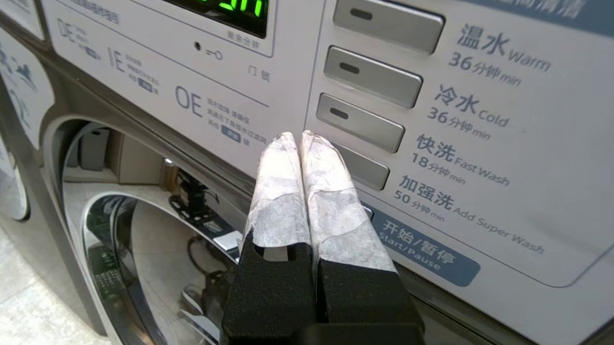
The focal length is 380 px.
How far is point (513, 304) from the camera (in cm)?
13.9
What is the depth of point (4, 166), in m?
0.655
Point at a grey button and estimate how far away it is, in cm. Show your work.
Location: (347, 117)
Opposite edges: (318, 104), (400, 141)
Apparent size = √((400 − 318)² + (141 − 104)²) = 90 px
Physical size ≈ 3.4 cm
Distance = focal length × physical size ÷ apparent size = 380 × 3.4 ÷ 90 = 14.4 cm
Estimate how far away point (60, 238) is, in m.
0.702
